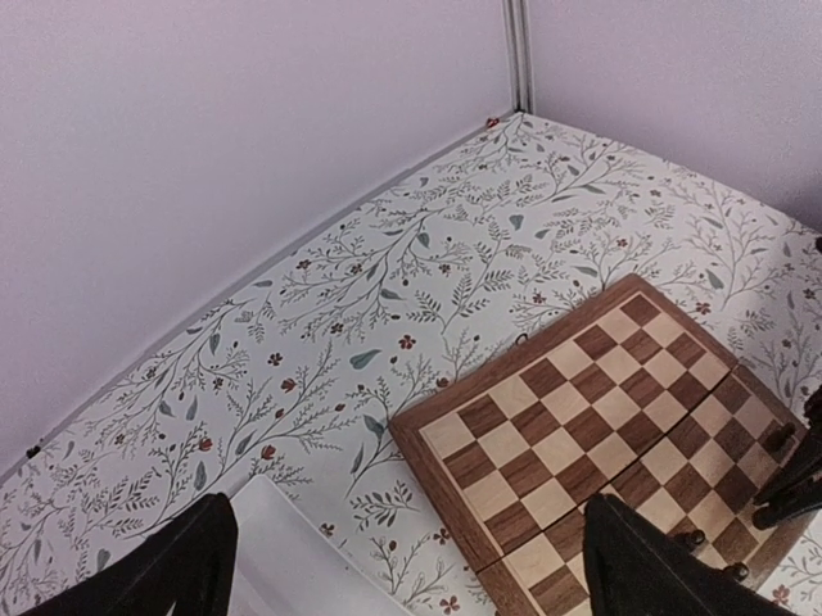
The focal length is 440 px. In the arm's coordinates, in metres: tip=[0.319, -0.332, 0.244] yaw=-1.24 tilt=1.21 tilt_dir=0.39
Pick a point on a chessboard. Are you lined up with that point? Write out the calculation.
Chessboard: pixel (623, 403)
Where the gripper would land if lowered vertically: (462, 599)
Offset right in the picture ≈ 0.140 m
Offset up in the picture ≈ 0.132 m
Picture right, in the arm's axes = (cos(yaw), sin(yaw)) = (cos(-1.24), sin(-1.24)) = (0.325, -0.946)
Picture up, in the arm's axes = (-sin(yaw), cos(yaw)) = (0.946, 0.325)
Move = offset right * picture right + offset up * picture up = 0.140 * (0.325, -0.946) + 0.132 * (0.946, 0.325) = (0.170, -0.090) m
New position = tip + move = (0.319, -0.332) + (0.170, -0.090) = (0.489, -0.422) m
Length of the move = sqrt(0.170^2 + (-0.090)^2) = 0.192 m
Lined up (within 0.02 m)? 0.192 >= 0.02, so no
